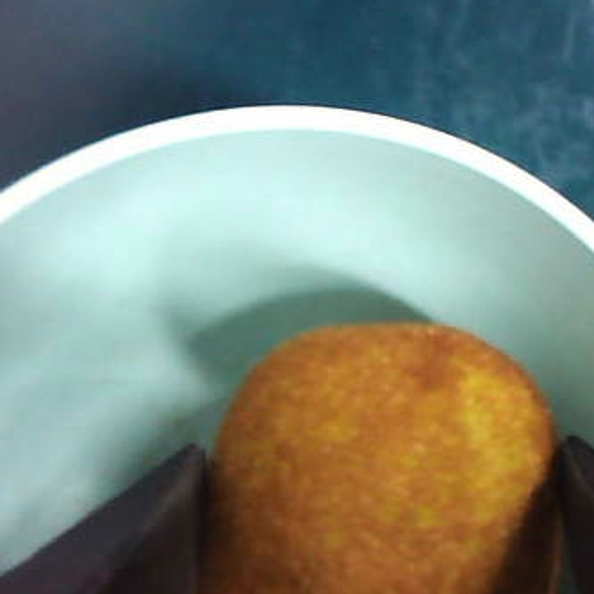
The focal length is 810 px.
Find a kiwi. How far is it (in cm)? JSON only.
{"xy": [371, 512], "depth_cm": 10.2}
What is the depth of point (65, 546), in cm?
9.1
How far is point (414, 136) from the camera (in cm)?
11.1
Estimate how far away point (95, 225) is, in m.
0.115
